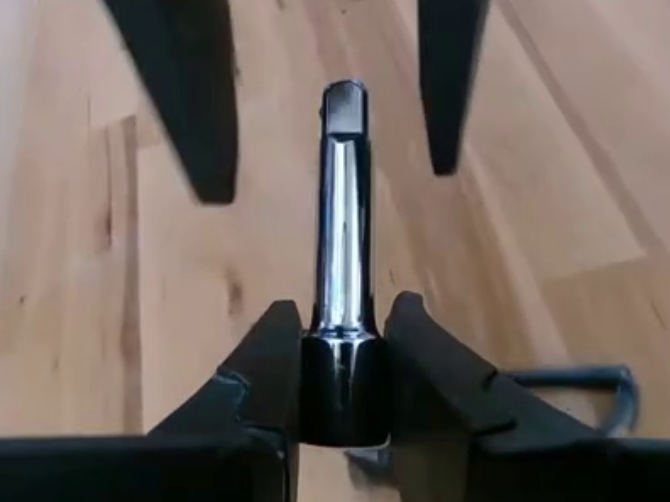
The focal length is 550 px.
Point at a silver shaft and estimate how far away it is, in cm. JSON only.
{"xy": [337, 178], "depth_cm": 10.7}
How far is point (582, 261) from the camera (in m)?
0.221
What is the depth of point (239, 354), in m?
0.080
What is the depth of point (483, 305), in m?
0.224
